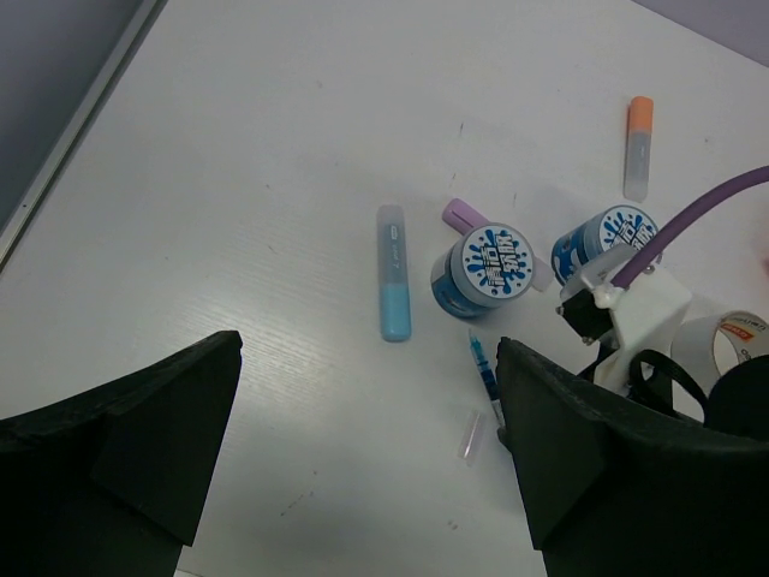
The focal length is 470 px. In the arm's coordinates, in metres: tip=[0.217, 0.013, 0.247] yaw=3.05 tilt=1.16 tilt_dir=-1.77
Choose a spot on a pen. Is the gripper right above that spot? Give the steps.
Pen: at (476, 348)
Where the gripper would land: (309, 391)
Error right in the picture ≈ 0.142 m
Error up in the picture ≈ 0.039 m
Picture right, in the arm's axes = (cos(yaw), sin(yaw)) = (cos(3.05), sin(3.05)) = (-0.996, 0.091)
Picture up, in the arm's axes = (-sin(yaw), cos(yaw)) = (-0.091, -0.996)
Move = error right · picture right + error up · picture up = 0.142 · (-0.996, 0.091) + 0.039 · (-0.091, -0.996) = (-0.145, -0.026) m
Goal = tip + move = (0.217, 0.013) + (-0.145, -0.026) = (0.072, -0.013) m
Distance to move = √((-0.145)² + (-0.026)²) = 0.147 m
Lined up (within 0.02 m)? 0.147 ≥ 0.02, so no
